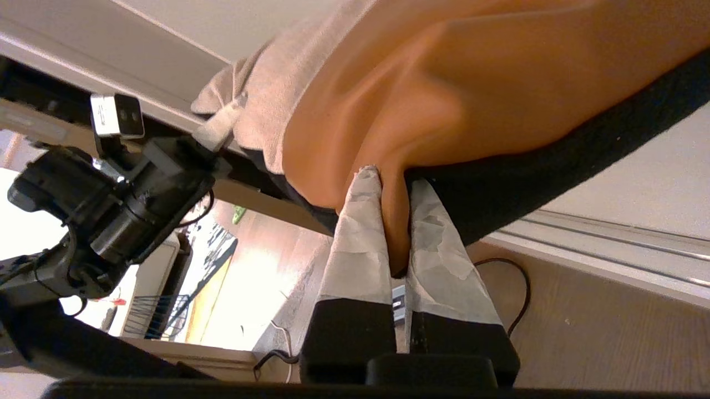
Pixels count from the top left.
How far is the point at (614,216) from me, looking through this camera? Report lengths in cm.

69 centimeters

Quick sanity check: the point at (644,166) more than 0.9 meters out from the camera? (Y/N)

N

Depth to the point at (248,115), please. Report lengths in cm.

31 centimeters

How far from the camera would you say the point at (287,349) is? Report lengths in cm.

166 centimeters

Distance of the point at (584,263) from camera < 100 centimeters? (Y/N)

Y

